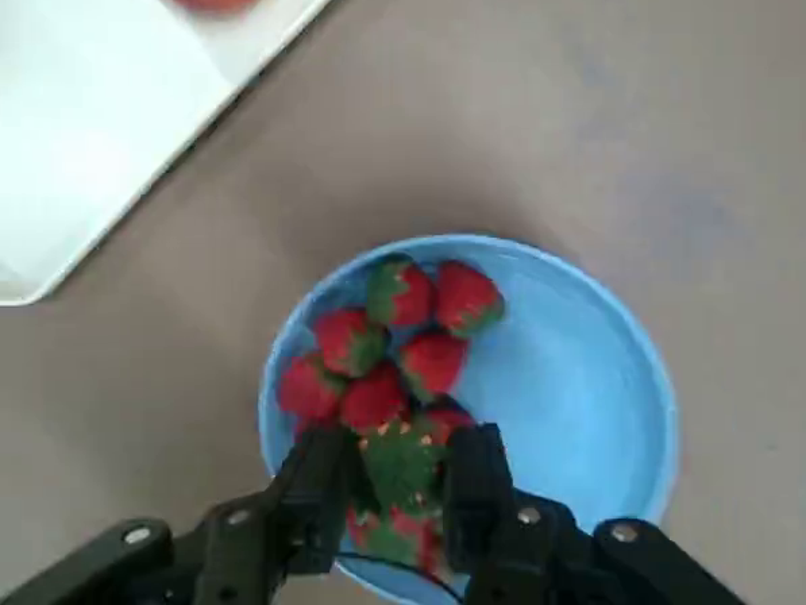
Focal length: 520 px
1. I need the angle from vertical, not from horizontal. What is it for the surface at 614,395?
69 degrees
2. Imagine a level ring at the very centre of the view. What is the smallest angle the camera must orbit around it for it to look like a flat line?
73 degrees
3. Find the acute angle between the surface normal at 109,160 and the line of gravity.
1 degree
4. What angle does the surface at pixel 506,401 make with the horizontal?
1 degree
